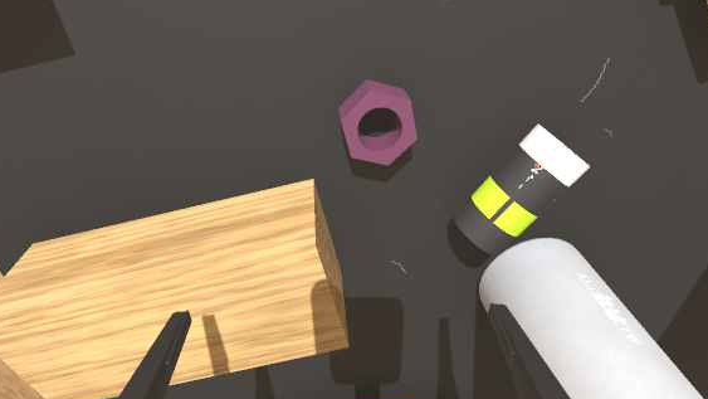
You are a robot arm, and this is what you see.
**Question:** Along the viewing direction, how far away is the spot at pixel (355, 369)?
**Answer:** 10.2 in

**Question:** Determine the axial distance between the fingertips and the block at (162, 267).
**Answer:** 0.9 in

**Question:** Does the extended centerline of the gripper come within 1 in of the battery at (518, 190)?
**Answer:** no

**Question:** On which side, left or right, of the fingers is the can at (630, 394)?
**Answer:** right

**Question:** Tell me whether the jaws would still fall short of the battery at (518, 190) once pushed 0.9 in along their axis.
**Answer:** yes

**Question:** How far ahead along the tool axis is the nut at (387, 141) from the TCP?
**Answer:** 2.4 in

